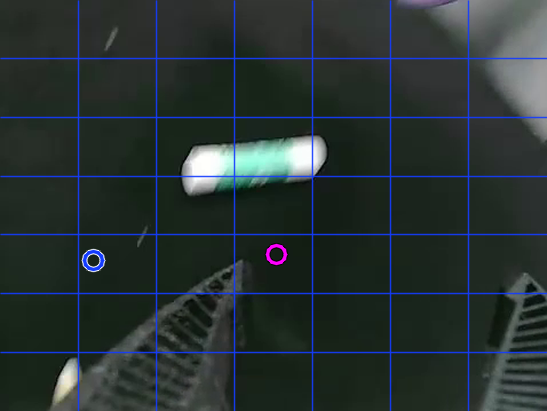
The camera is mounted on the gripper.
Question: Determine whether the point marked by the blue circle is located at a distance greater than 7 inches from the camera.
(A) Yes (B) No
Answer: A

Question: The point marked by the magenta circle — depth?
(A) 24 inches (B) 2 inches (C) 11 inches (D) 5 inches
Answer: C

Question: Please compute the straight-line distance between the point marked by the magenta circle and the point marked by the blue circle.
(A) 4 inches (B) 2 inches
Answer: A

